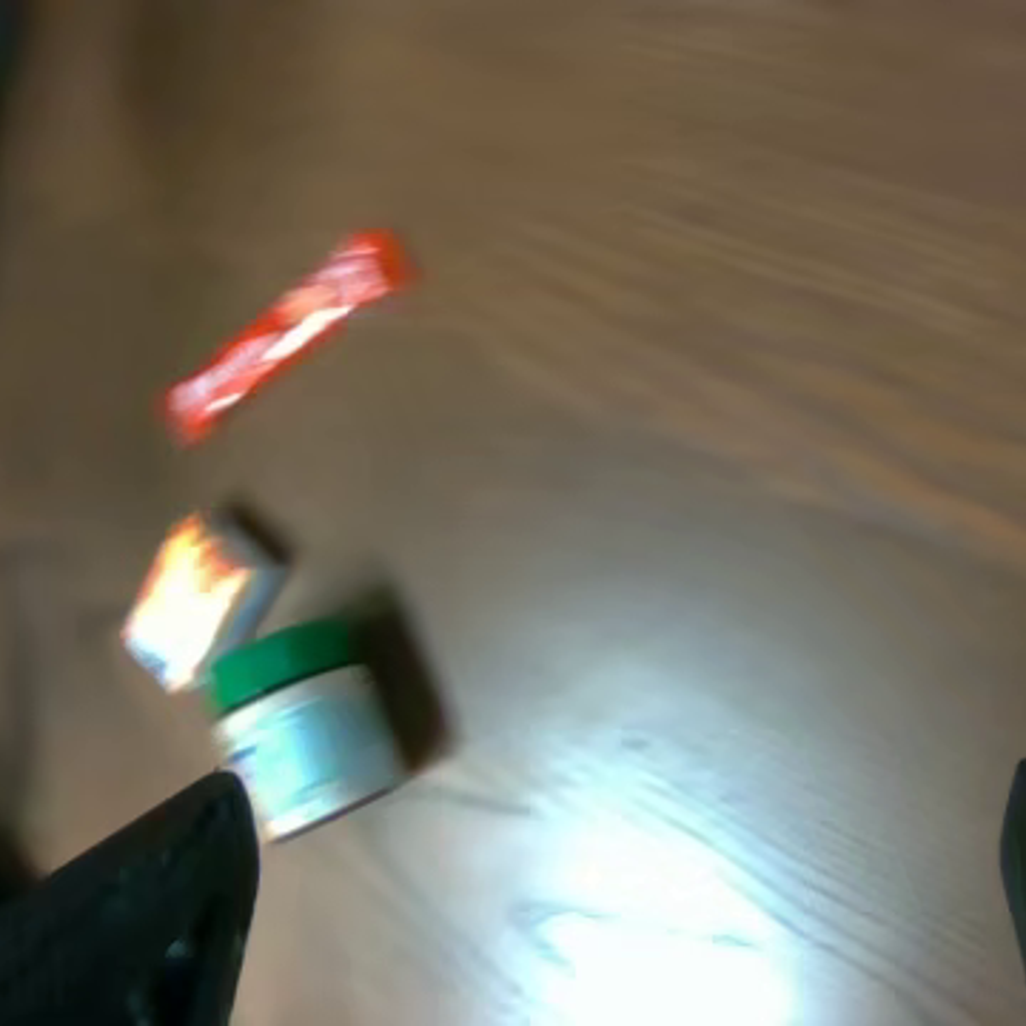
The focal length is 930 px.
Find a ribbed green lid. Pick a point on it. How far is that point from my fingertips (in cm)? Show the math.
Where the fingertips would meet: pixel (610, 848), depth ≈ 9.5 cm
Ribbed green lid: pixel (300, 651), depth ≈ 40.4 cm
Forward = object depth - fingertip depth = 40.4 - 9.5 = 30.9 cm
Right of the fingertips ≈ -13.6 cm
Down from the fingertips ≈ 2.7 cm
Straight-line distance = sqrt(forward^2 + right^2 + down^2) = sqrt(30.9^2 + (-13.6)^2 + 2.7^2) = 33.9 cm
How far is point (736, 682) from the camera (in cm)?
38.2
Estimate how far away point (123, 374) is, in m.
0.515
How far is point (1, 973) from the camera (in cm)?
5.9
